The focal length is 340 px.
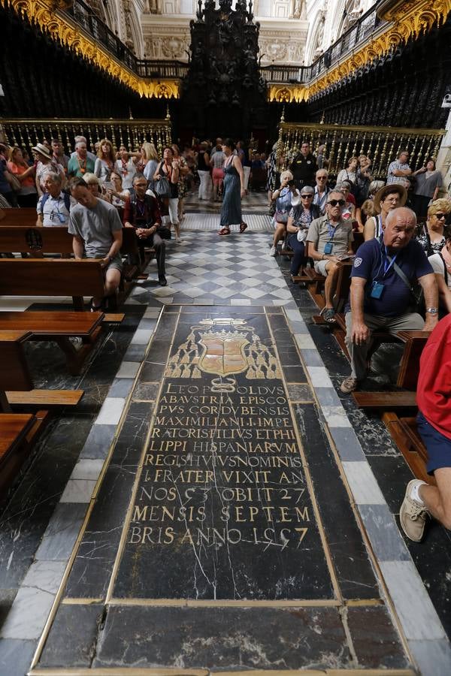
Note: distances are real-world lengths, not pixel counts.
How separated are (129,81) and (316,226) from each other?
21.3 metres

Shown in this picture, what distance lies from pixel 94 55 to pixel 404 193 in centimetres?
1633

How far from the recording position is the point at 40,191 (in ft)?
21.7

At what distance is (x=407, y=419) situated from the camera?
2.40 metres

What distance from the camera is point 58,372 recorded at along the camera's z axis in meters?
3.16

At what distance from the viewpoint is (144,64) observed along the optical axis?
23.4 meters

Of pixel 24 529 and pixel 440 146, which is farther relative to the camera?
pixel 440 146

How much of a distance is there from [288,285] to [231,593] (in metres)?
4.22

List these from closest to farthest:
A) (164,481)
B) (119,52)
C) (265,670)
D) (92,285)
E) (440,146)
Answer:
(265,670) < (164,481) < (92,285) < (440,146) < (119,52)

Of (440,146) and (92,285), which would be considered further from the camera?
(440,146)

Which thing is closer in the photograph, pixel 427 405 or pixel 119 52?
pixel 427 405

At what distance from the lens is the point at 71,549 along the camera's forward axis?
1.78 meters

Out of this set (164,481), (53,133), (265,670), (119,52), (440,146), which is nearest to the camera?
(265,670)

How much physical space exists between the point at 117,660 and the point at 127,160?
8219 millimetres

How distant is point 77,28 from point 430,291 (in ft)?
52.5

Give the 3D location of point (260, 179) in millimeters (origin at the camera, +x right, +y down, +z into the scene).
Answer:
(1506, -6851, 14734)

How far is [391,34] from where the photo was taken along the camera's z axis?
10.9 meters

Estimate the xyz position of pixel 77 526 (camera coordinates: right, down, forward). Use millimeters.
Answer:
(-818, 1043, 1895)

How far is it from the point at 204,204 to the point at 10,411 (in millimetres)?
9894

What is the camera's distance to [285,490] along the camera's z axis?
2109mm

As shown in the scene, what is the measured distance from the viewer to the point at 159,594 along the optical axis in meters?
1.61

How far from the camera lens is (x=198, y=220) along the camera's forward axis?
29.5 feet

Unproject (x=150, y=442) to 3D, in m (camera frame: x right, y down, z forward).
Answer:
(-0.53, 0.74, 2.44)
